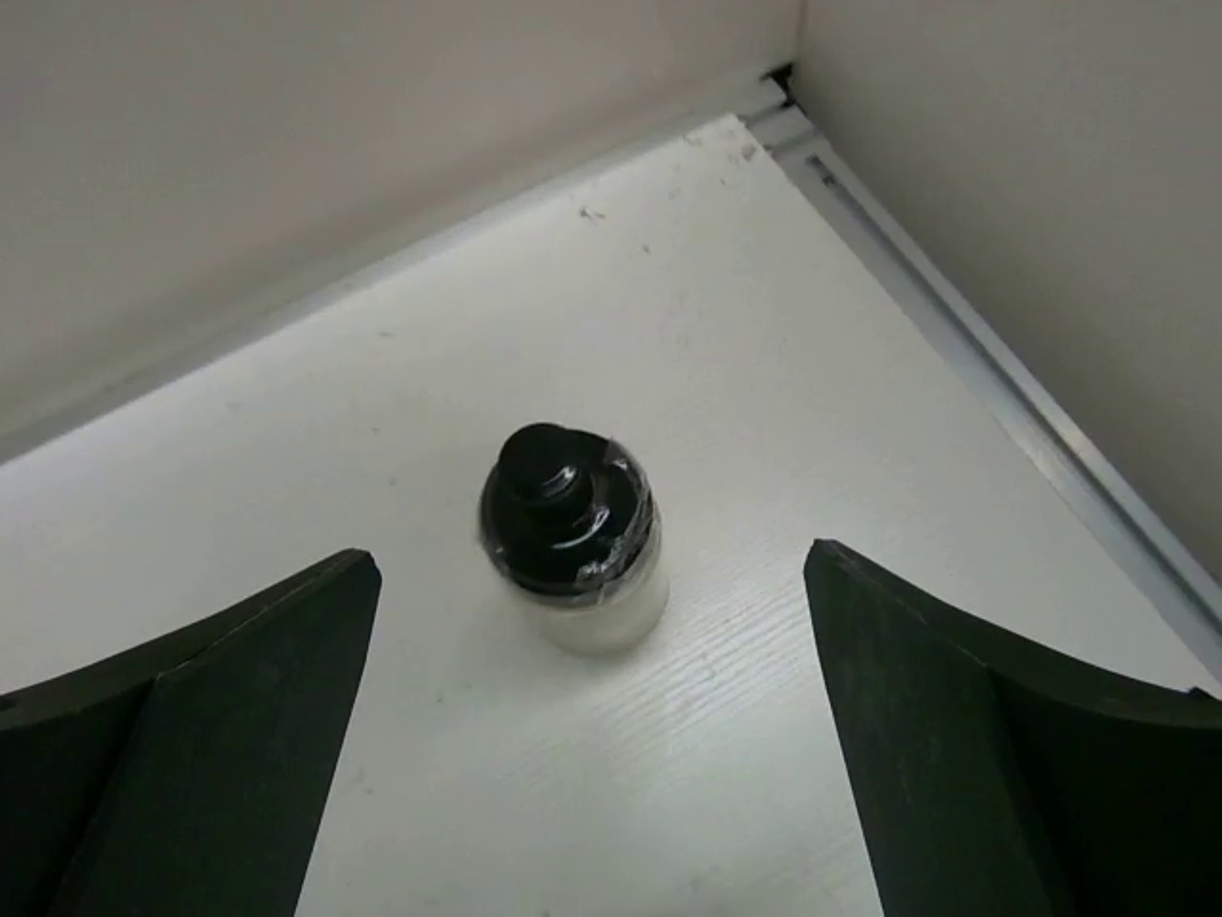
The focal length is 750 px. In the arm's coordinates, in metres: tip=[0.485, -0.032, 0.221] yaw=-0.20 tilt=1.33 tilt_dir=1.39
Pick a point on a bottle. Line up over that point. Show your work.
Bottle: pixel (569, 524)
Where the gripper would land: (658, 707)
Error right in the picture ≈ -0.018 m
Error up in the picture ≈ 0.037 m
Picture right, in the arm's axes = (cos(yaw), sin(yaw)) = (cos(-0.20), sin(-0.20)) = (0.980, -0.199)
Picture up, in the arm's axes = (-sin(yaw), cos(yaw)) = (0.199, 0.980)
Move = error right · picture right + error up · picture up = -0.018 · (0.980, -0.199) + 0.037 · (0.199, 0.980) = (-0.010, 0.040) m
New position = tip + move = (0.485, -0.032) + (-0.010, 0.040) = (0.475, 0.008) m
Length of the move = √((-0.010)² + 0.040²) = 0.041 m
Lined up already (within 0.02 m)? 0.041 ≥ 0.02, so no
